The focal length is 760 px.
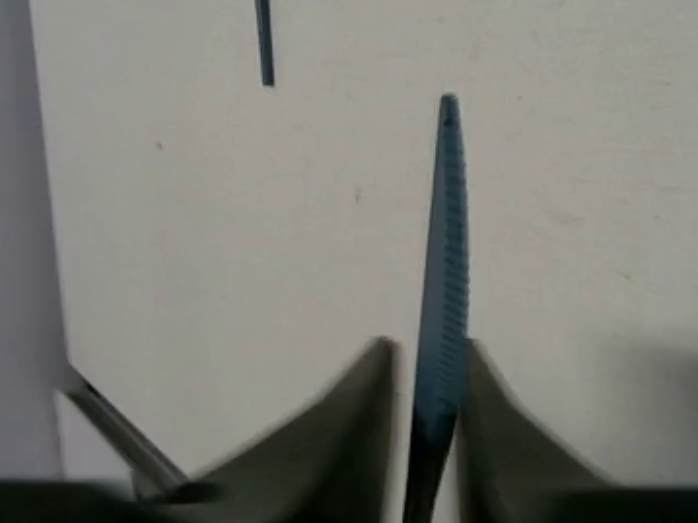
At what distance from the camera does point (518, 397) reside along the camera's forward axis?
23.6 cm

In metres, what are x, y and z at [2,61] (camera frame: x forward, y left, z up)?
(0.674, 0.283, 0.165)

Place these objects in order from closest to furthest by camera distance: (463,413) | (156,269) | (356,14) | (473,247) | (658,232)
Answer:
(463,413), (658,232), (473,247), (356,14), (156,269)

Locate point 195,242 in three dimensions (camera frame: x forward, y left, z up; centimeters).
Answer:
(43.2, 8.2, 1.0)

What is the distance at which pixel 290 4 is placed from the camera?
31.6cm

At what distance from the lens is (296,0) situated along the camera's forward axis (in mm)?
311

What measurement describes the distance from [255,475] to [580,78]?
6.07 inches

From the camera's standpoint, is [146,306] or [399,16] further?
[146,306]

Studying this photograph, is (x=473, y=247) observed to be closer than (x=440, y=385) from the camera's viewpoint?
No

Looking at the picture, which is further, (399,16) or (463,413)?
(399,16)

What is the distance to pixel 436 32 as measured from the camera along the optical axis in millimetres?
245

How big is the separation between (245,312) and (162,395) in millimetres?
154

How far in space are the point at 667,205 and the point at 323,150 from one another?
160 mm

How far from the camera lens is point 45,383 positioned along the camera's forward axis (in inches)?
29.19

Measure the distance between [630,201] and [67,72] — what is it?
49.8 centimetres

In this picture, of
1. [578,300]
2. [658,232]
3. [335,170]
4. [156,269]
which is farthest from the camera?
[156,269]

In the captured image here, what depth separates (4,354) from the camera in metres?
0.72

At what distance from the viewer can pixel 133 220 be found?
511 millimetres

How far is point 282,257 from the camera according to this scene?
0.35 m

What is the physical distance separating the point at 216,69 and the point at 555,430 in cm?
24.7

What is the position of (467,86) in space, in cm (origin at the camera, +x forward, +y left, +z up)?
(23.6, -3.7, 5.5)

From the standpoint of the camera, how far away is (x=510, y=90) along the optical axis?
221 millimetres

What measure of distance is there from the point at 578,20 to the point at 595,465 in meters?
0.12
